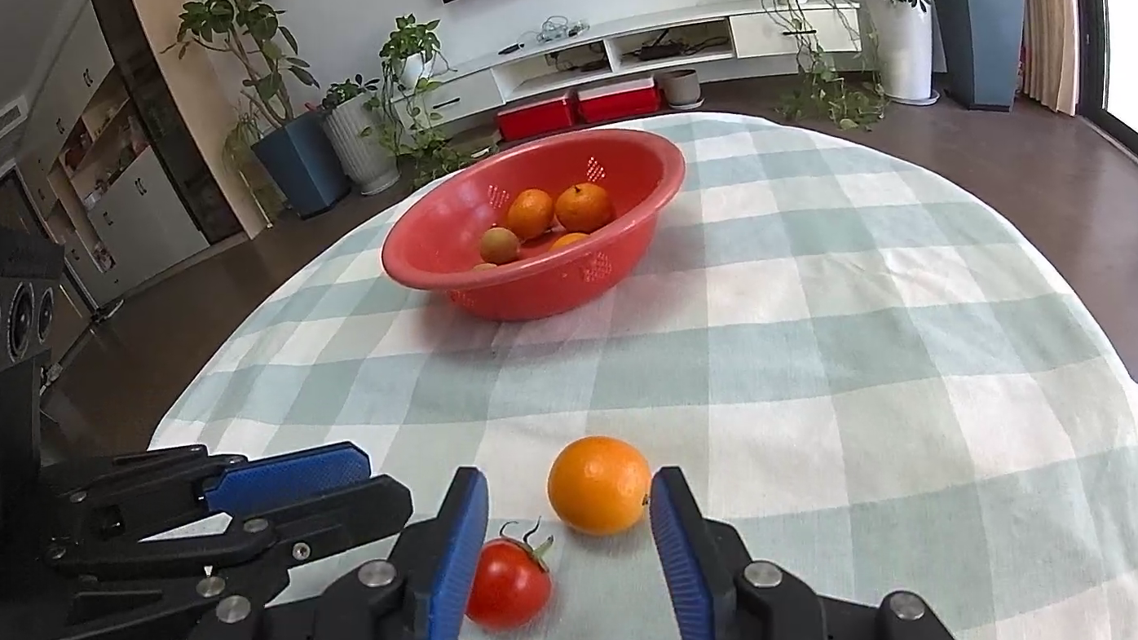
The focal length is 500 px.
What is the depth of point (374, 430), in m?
0.262
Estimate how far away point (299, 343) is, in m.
0.358
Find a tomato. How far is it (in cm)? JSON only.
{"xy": [513, 580], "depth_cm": 15.2}
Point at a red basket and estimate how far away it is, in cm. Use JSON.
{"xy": [431, 249], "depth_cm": 33.5}
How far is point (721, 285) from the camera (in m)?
0.266
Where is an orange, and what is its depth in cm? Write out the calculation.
Location: (598, 485)
Edge pixels: (584, 532), (612, 437)
Size in pixels = √((612 − 584)² + (532 − 437)²) = 99 px
Real size ≈ 3.5 cm
Depth = focal length × real size / size in pixels = 500 × 3.5 / 99 = 17.7 cm
